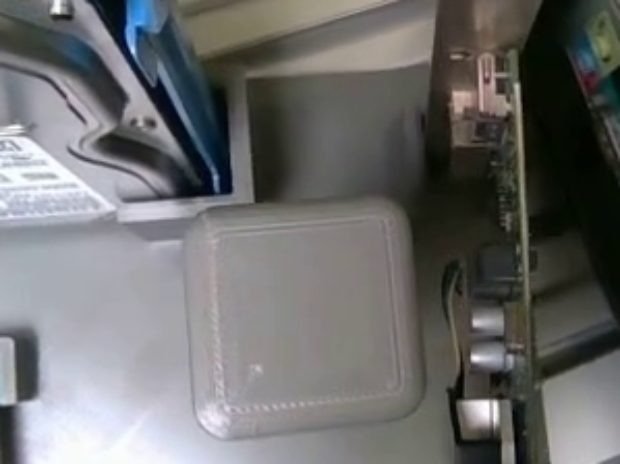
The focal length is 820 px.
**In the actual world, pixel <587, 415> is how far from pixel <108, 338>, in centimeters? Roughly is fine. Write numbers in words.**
Fourteen centimetres

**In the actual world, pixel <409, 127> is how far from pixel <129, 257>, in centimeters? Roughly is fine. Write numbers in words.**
Nine centimetres

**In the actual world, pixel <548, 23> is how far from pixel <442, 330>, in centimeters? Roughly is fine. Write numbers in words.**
Ten centimetres

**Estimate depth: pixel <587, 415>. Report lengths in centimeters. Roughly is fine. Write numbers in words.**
Twenty-four centimetres

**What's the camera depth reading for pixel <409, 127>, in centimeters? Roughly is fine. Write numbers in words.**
Twenty-five centimetres

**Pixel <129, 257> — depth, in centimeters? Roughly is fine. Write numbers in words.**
Twenty-four centimetres

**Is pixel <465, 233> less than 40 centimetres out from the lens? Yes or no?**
Yes

